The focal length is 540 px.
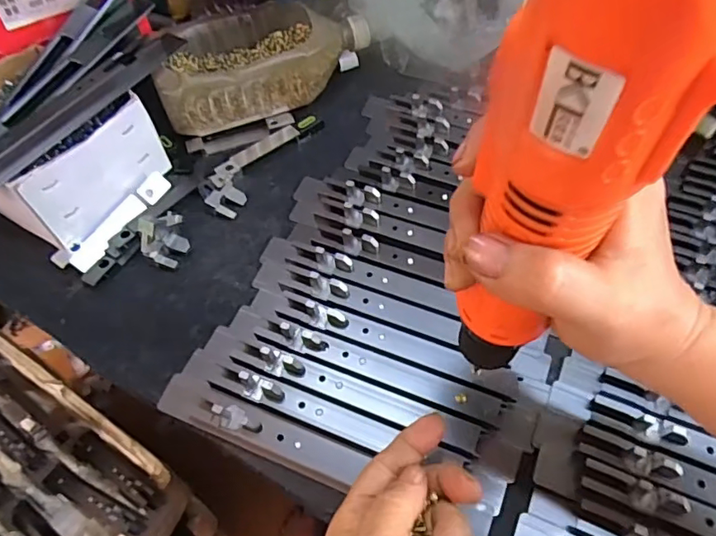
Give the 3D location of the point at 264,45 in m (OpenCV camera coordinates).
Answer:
(-0.094, -0.224, 0.552)

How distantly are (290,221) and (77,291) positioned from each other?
0.558ft

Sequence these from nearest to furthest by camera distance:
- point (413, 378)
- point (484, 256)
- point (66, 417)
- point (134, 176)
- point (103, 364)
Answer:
point (484, 256) < point (413, 378) < point (103, 364) < point (134, 176) < point (66, 417)

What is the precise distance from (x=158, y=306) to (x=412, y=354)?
7.66 inches

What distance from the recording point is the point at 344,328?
370 mm

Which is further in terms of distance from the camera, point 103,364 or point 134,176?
point 134,176

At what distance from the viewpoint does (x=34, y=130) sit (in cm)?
39.9

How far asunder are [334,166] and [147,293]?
0.189 m

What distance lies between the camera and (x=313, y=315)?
37.8 cm

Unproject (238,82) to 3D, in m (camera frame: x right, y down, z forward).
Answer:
(-0.103, -0.159, 0.471)

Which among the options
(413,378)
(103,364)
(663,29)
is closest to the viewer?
(663,29)

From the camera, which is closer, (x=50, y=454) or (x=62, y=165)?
(x=62, y=165)

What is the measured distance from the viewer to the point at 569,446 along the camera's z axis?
12.73 inches

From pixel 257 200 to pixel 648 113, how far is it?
37.8cm

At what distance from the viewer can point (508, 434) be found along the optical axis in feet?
1.090

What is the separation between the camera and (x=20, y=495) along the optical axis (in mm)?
659

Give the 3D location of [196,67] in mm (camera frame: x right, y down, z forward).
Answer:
(-155, -194, 529)

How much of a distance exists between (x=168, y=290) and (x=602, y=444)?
317 millimetres

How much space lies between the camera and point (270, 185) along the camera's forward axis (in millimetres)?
474

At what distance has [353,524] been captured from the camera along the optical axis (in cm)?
24.4

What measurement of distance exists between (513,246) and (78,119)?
377 mm

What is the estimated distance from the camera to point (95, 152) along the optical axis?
423mm

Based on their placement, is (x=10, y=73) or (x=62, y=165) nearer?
(x=62, y=165)
